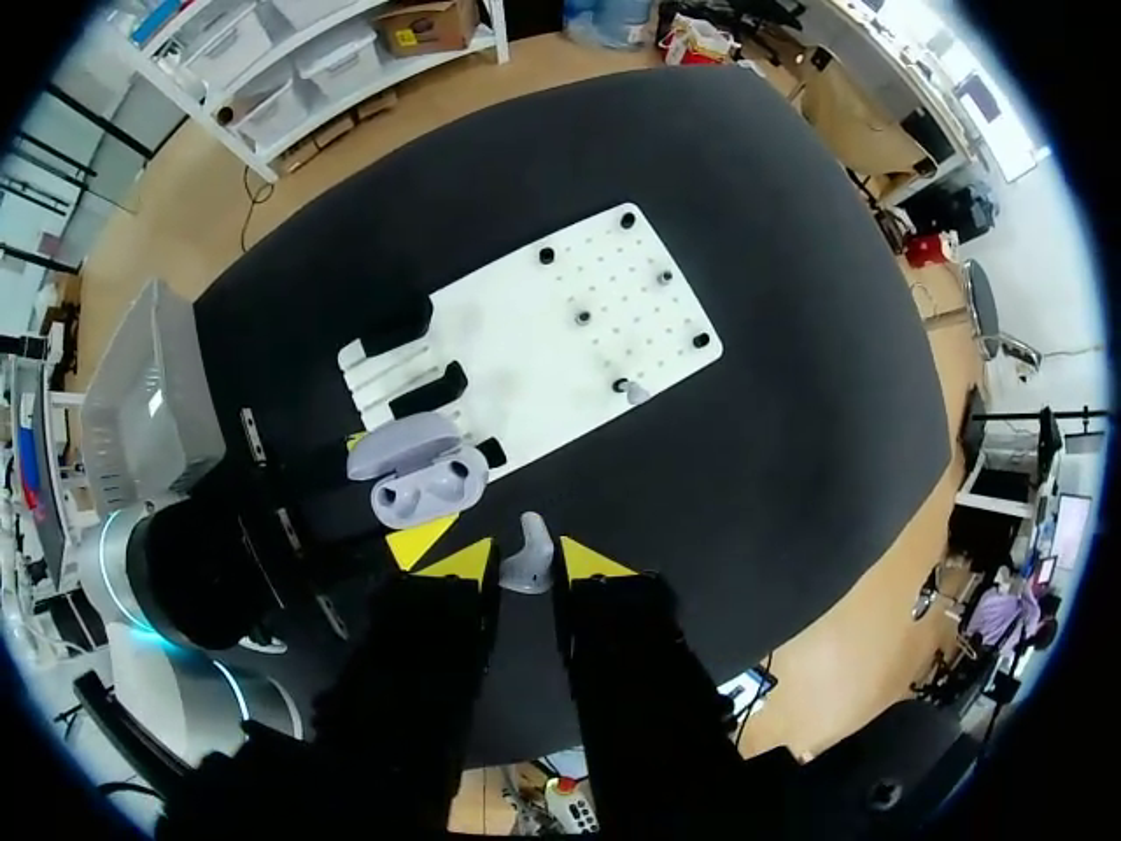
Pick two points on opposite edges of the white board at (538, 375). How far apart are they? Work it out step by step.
Actual span ~ 15.8 cm
Edge pixels: (484, 267), (571, 441)
Span in the image = sqrt((571 - 484)**2 + (441 - 267)**2) = 195 px
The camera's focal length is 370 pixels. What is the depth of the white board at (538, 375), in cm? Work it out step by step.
Distance = focal length * actual span / span in the image = 370 * 15.8 / 195 = 30.0 cm
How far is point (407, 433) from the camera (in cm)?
12.9
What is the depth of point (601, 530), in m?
0.29
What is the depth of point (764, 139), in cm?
29.5
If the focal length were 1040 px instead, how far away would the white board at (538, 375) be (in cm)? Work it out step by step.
Distance = focal length * actual span / span in the image = 1040 * 15.8 / 195 = 84.3 cm
